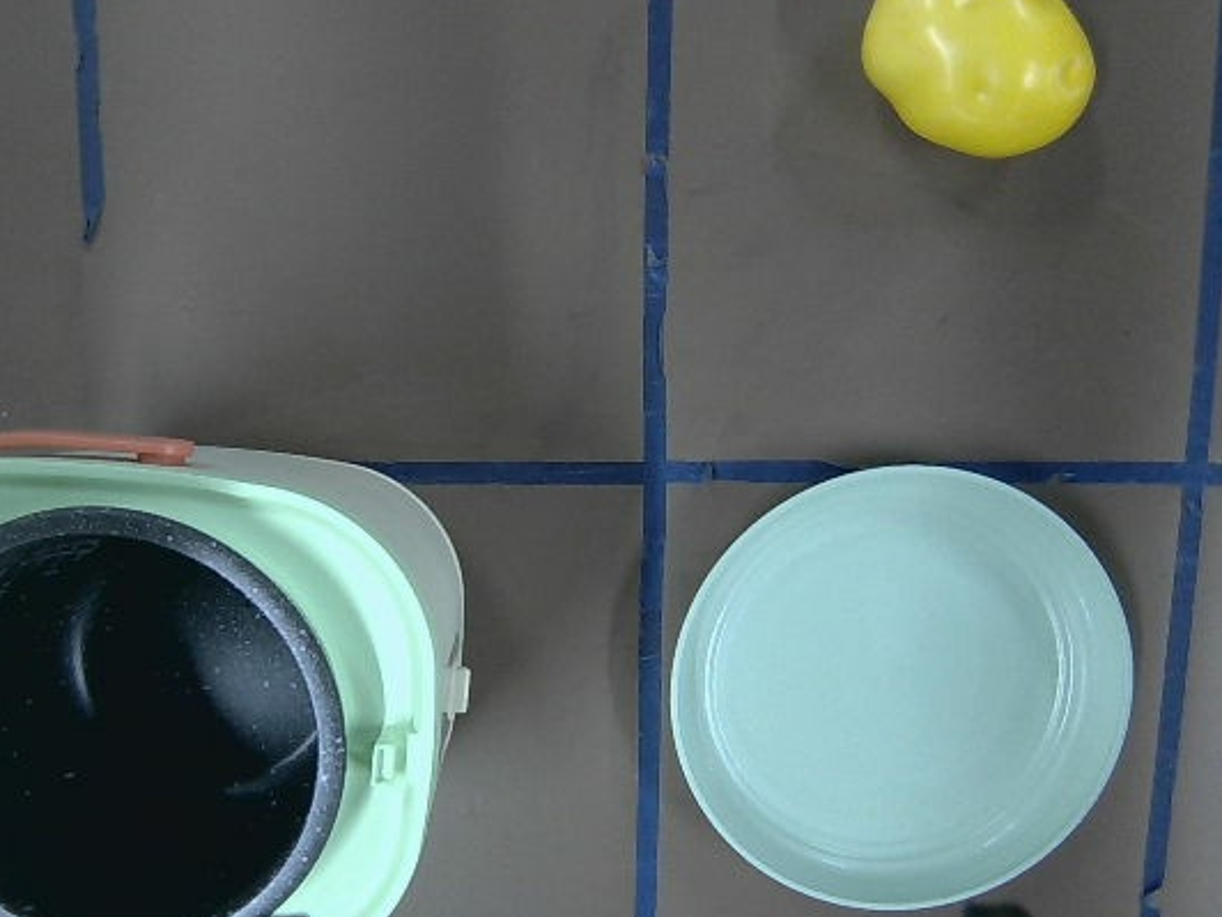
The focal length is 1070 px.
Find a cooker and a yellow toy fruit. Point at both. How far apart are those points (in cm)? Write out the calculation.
Cooker: pixel (384, 686), depth ≈ 31.2 cm
Yellow toy fruit: pixel (975, 67), depth ≈ 40.8 cm
Difference across the image ≈ 30.7 cm
Depth difference = 40.8 - 31.2 = 9.6 cm
Straight-line distance = √(difference across the image² + depth difference²) = √(30.7² + 9.6²) = 32.2 cm
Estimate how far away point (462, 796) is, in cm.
50.5
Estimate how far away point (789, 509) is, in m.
0.463
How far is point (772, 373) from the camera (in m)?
0.473
